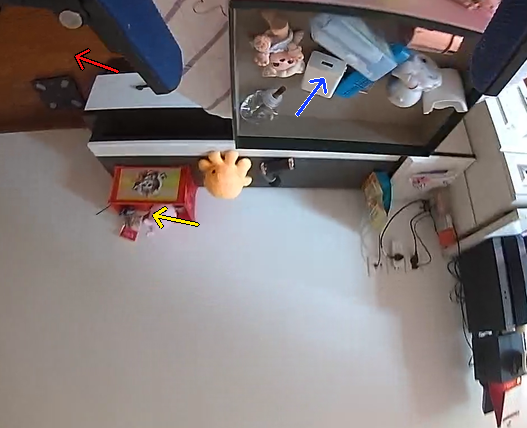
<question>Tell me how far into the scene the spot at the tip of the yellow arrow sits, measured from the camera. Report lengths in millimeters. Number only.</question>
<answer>1313</answer>
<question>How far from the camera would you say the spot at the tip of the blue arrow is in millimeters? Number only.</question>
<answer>351</answer>
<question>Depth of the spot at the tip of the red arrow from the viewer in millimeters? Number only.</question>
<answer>1224</answer>
